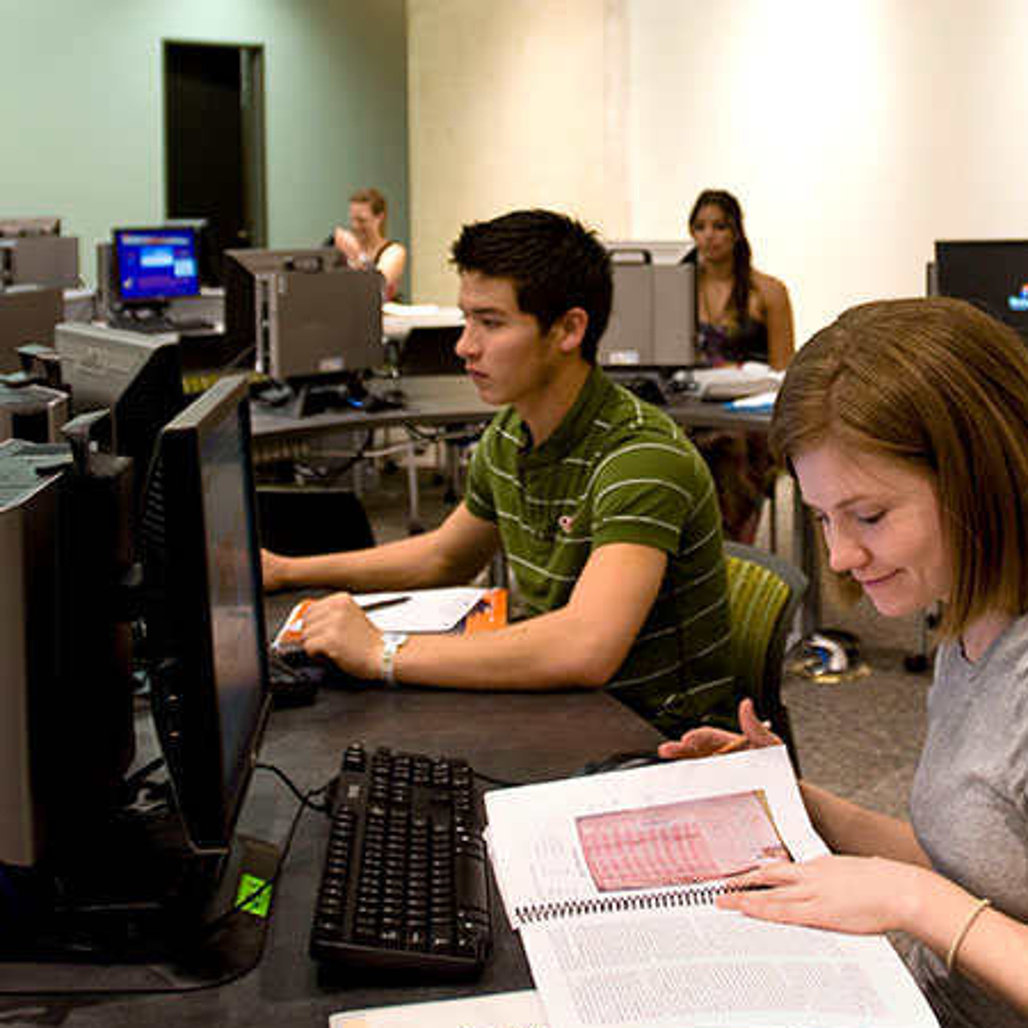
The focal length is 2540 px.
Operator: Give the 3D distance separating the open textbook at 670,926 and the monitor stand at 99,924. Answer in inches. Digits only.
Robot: 14.8
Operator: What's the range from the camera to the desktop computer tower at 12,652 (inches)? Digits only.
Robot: 60.5
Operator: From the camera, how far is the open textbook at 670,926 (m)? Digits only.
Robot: 1.635
